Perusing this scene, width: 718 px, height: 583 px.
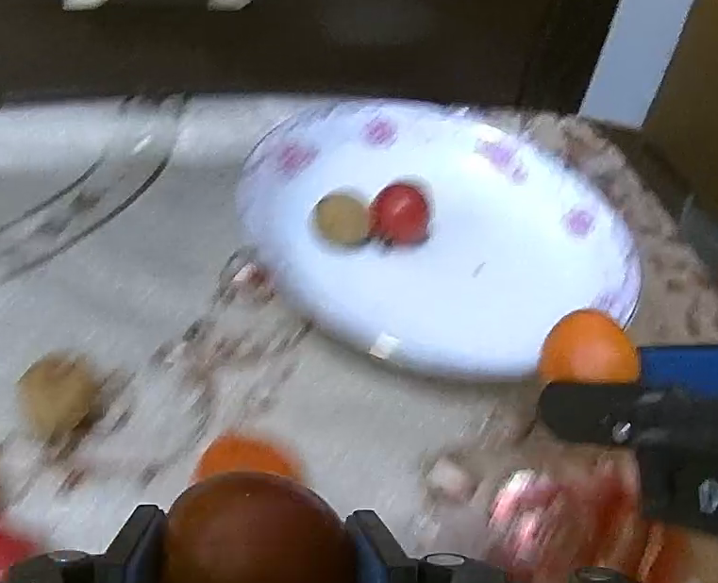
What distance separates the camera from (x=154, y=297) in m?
0.280

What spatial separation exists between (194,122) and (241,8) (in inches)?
2.62

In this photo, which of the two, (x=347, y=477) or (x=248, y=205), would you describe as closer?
(x=347, y=477)

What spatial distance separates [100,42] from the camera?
0.335 metres

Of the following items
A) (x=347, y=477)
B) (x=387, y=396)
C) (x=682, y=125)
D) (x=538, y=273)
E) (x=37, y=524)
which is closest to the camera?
(x=37, y=524)

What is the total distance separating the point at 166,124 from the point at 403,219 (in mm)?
140

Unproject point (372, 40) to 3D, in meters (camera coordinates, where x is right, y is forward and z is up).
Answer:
(0.010, 0.377, 0.141)

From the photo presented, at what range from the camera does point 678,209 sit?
36.30 inches

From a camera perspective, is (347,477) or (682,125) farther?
(682,125)

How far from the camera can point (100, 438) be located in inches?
8.98

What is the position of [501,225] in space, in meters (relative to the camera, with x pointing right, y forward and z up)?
(0.072, 0.347, 0.033)

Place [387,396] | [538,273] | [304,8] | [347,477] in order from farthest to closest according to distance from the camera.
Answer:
[304,8], [538,273], [387,396], [347,477]

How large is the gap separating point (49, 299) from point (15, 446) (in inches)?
2.84

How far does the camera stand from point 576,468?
0.260 m

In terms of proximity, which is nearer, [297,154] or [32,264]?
[32,264]

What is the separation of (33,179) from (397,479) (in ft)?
0.731

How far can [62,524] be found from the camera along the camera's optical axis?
20.1 centimetres

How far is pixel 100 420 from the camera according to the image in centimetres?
23.3

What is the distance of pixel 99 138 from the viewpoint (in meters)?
0.341

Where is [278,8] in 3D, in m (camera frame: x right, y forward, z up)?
(-0.038, 0.351, 0.151)

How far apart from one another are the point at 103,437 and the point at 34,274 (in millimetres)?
89

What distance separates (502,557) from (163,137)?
0.260m

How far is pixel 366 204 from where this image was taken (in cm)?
34.0
